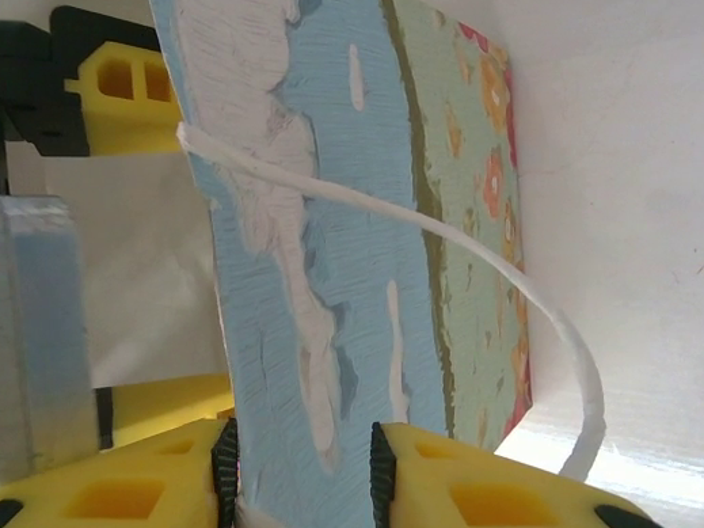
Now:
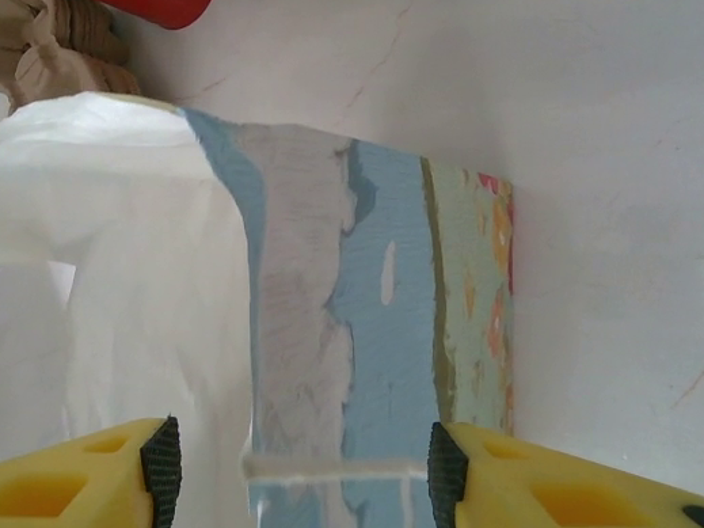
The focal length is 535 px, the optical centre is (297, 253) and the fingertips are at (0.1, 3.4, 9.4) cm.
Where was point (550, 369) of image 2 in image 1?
[562, 248]
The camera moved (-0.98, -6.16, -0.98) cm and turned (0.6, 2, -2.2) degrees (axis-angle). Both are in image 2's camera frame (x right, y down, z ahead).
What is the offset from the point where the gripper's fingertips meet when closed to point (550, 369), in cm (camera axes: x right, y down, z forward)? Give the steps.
Match in image 1: (562, 248)
Lens distortion: small
Without the rotation = (562, 248) rotated by (-0.6, -2, 2.2) degrees = (539, 263)
Disparity in y = 263 − 369 = -106 px
Pixels from centre = 263 − 253 = 10 px
Depth = (focal length × move down − pixels from centre × move ahead) / disparity = (535 × (-6.16) − 10 × (-0.98)) / (-106) = (-3295.6 − (-9.8)) / (-106) = -3285.8 / (-106) = 31.0 cm
Right of the camera ≈ 14.8 cm
Down from the camera ≈ 6.8 cm
Offset = (right, down, depth) − fingertips = (14.8, 6.8, 31.0) − (0.1, 3.4, 9.4) = (14.7, 3.4, 21.6) cm
Between the fingers? no
